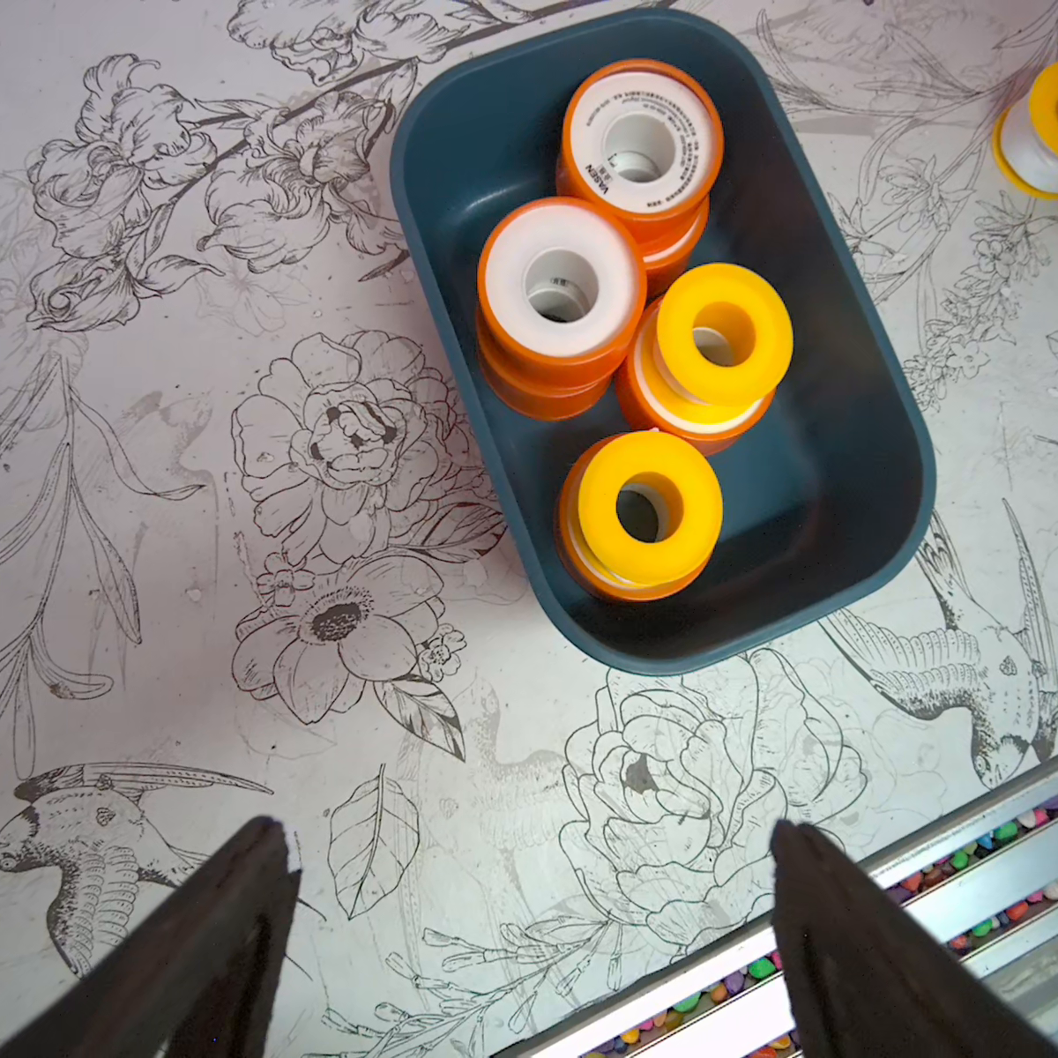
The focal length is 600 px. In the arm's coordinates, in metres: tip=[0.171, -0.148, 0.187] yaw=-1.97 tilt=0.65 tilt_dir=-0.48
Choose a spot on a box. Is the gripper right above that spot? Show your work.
Box: at (845, 476)
Where the gripper would land: (510, 711)
Error right in the picture ≈ 0.150 m
Error up in the picture ≈ 0.099 m
Picture right, in the arm's axes = (cos(yaw), sin(yaw)) = (cos(-1.97), sin(-1.97)) = (-0.389, -0.921)
Picture up, in the arm's axes = (-sin(yaw), cos(yaw)) = (0.921, -0.389)
Move = error right · picture right + error up · picture up = 0.150 · (-0.389, -0.921) + 0.099 · (0.921, -0.389) = (0.033, -0.177) m
Target = tip + move = (0.171, -0.148) + (0.033, -0.177) = (0.204, -0.325) m
Distance to move = √(0.033² + (-0.177)²) = 0.180 m
Lined up (within 0.02 m)? 0.180 ≥ 0.02, so no
